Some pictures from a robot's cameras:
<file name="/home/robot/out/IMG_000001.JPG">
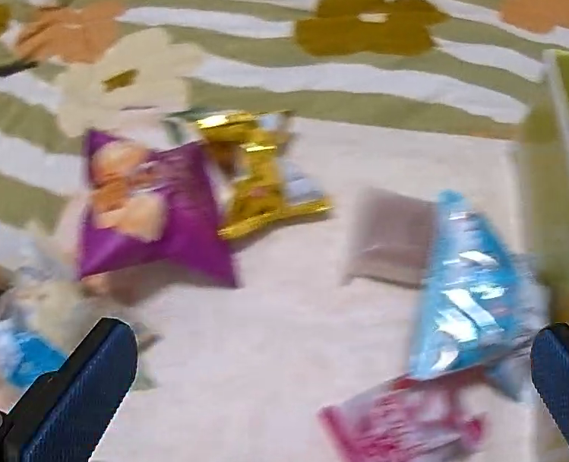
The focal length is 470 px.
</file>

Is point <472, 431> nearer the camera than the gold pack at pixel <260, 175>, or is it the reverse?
point <472, 431>
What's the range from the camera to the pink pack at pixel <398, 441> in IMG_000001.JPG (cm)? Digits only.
25.2
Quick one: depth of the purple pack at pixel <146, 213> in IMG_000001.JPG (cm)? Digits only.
30.6
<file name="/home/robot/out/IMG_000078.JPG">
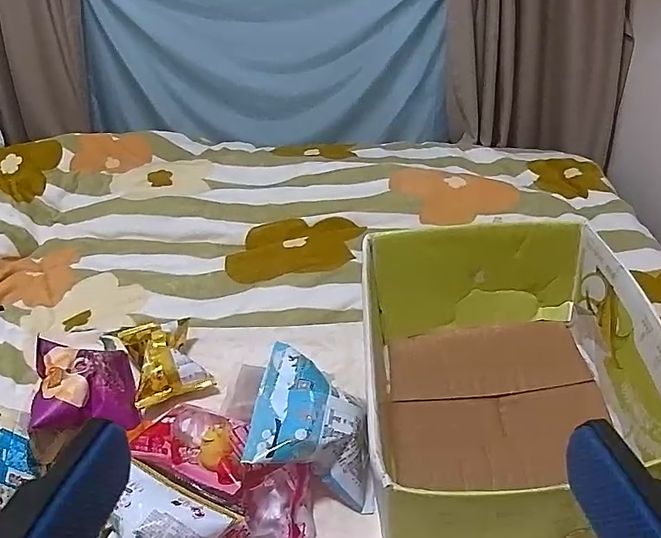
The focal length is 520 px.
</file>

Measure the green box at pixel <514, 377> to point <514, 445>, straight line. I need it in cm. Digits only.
8.7
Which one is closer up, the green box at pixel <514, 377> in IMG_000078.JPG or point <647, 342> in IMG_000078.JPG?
point <647, 342> in IMG_000078.JPG
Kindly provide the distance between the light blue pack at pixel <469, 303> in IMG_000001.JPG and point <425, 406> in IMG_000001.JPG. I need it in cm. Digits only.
7.0
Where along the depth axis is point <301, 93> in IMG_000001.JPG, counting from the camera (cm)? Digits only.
70.6
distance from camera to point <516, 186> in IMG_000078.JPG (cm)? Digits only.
118.8
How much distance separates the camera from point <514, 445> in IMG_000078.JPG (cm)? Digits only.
43.0
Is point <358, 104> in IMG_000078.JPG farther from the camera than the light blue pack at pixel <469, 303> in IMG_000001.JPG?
yes
